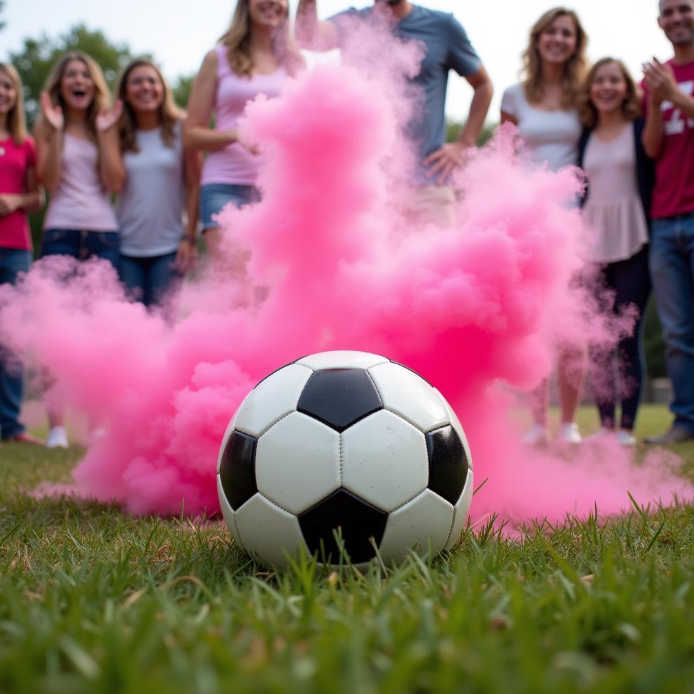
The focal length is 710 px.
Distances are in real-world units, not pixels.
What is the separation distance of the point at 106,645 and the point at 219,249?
3072 mm

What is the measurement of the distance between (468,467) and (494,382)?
0.74 meters

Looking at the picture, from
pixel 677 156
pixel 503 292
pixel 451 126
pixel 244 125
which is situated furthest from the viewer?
pixel 451 126

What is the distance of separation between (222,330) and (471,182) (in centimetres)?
121

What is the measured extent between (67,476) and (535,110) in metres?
3.89

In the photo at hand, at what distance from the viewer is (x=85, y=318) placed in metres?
3.20

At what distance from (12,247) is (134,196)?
1.28 metres

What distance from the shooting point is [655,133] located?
16.0ft

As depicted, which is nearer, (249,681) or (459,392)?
(249,681)

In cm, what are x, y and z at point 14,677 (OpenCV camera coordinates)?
(-48, 48, 102)

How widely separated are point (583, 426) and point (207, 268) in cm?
598

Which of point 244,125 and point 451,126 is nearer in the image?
point 244,125

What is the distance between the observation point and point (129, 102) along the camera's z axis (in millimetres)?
5168

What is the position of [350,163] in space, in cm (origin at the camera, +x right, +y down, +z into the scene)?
(2, -75, 288)

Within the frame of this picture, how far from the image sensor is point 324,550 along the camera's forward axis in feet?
5.86

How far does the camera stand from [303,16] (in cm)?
407

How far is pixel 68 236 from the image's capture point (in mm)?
5176

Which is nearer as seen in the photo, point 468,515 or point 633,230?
point 468,515

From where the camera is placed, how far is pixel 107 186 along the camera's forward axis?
5.24 m

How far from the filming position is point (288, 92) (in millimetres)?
2870

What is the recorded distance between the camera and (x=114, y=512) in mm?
2753

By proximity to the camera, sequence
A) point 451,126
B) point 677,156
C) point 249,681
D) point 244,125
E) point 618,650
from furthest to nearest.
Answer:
point 451,126, point 677,156, point 244,125, point 618,650, point 249,681

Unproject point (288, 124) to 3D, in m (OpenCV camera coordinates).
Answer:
(-0.24, -0.89, 2.83)
